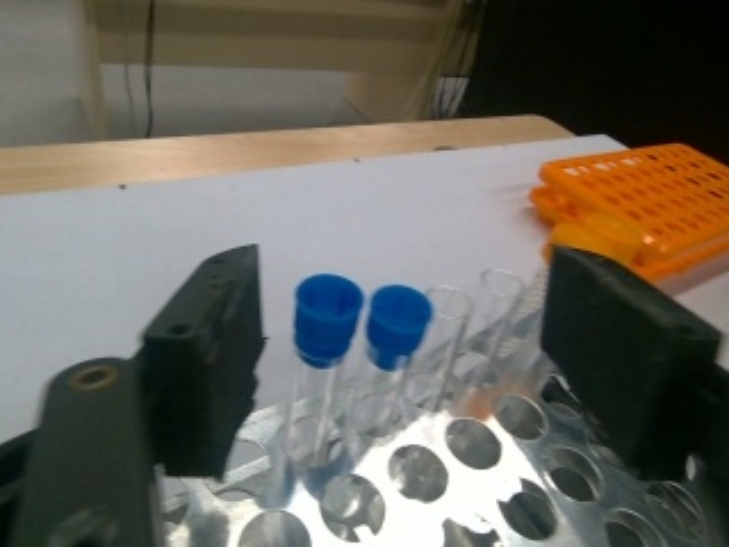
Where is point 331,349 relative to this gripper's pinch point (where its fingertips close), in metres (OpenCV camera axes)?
(-0.015, 0.016, 0.006)

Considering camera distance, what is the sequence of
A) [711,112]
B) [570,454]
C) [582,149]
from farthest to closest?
[711,112]
[582,149]
[570,454]

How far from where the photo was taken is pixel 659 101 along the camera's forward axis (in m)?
1.16

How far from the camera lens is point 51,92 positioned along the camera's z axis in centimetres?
185.1

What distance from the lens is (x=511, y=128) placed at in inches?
25.94

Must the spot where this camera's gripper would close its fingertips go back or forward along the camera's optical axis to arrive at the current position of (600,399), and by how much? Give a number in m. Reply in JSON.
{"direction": "back", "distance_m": 0.023}

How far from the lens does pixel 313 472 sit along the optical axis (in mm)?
140

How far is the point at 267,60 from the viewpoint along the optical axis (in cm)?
155.4

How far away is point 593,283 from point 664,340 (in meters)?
0.02

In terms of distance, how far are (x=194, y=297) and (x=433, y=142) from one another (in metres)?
0.53

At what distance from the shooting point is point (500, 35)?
4.824 ft

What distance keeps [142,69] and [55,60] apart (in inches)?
40.36

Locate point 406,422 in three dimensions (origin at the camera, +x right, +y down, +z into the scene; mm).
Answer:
(13, 48, 159)

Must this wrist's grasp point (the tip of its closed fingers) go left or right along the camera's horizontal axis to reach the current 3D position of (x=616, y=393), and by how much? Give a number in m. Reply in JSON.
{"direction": "right", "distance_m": 0.035}

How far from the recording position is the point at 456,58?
1.82 m

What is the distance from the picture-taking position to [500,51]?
1484 mm

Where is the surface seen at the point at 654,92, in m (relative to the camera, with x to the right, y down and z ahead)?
(0.677, -0.423, 1.162)

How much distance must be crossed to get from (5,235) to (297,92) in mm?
2184

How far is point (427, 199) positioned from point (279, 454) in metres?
0.32

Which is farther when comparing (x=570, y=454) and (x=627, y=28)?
(x=627, y=28)

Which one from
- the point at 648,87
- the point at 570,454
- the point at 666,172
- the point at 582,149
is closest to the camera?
the point at 570,454

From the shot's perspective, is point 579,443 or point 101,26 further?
point 101,26

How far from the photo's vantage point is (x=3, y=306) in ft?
0.80

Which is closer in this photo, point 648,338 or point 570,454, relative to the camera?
point 648,338

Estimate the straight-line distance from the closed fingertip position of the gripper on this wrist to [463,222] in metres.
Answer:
0.31

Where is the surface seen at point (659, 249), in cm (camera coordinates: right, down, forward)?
(20.9, -1.7, 35.4)

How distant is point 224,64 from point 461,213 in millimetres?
1334
